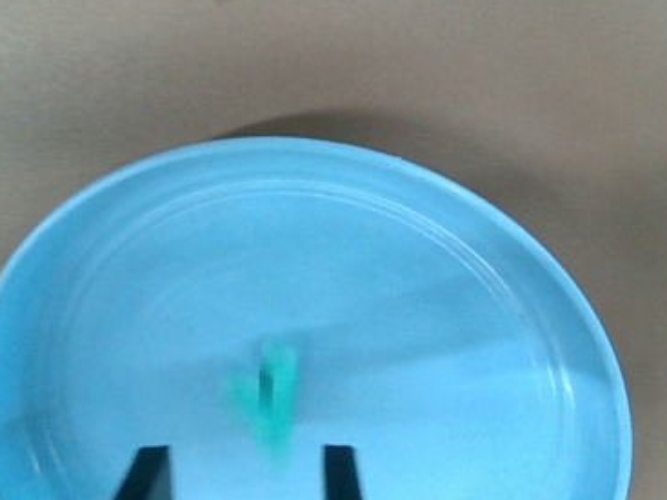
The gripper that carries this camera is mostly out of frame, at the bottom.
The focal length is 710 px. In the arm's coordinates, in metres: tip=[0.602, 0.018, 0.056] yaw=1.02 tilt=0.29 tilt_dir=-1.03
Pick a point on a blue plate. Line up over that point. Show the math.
Blue plate: pixel (304, 375)
Where the gripper would land: (282, 357)
Gap right in the image ≈ 0.006 m
Gap up in the image ≈ -0.007 m
Image right, in the arm's axes = (cos(yaw), sin(yaw)) = (cos(1.02), sin(1.02)) = (0.523, 0.852)
Image up, in the arm's axes = (-sin(yaw), cos(yaw)) = (-0.852, 0.523)
Move = gap right × image right + gap up × image up = 0.006 × (0.523, 0.852) + (-0.007) × (-0.852, 0.523) = (0.009, 0.001) m
Goal = tip + move = (0.602, 0.018) + (0.009, 0.001) = (0.611, 0.019) m
Distance to move = √(0.009² + 0.001²) = 0.009 m
Lined up to begin with (within 0.02 m)? 0.009 < 0.02, so yes
